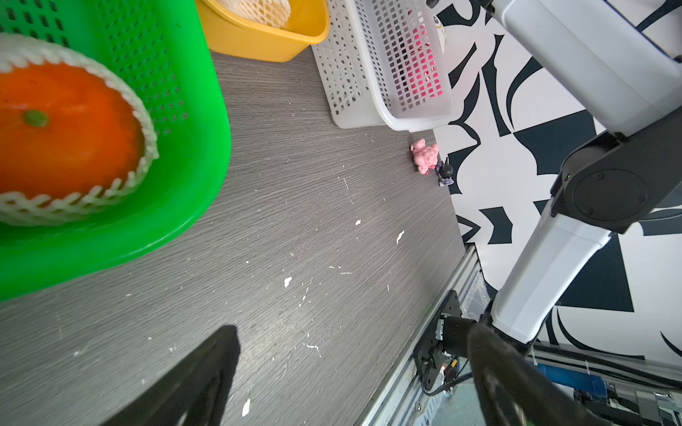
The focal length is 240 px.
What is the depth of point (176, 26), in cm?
13.3
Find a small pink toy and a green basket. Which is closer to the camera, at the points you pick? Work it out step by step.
Small pink toy: at (425, 153), depth ≈ 49.7 cm
Green basket: at (143, 37), depth ≈ 14.5 cm
Depths: 14.5 < 49.7
Closer to the camera: green basket
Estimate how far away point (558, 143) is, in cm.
53.1
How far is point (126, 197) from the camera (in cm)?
13.4
